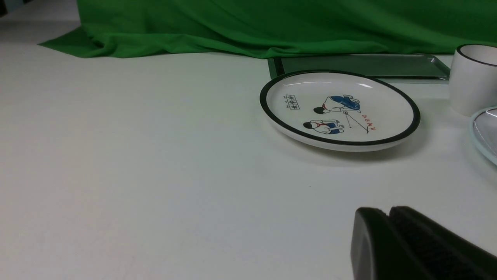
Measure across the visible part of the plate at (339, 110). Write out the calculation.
Actual size ≈ 18.4 cm
Opposite edges: (260, 97), (418, 124)
Size in the image = √((418 − 260)² + (124 − 97)²) = 160 px
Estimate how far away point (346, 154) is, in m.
0.384
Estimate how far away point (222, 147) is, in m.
0.387
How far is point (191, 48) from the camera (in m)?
0.606
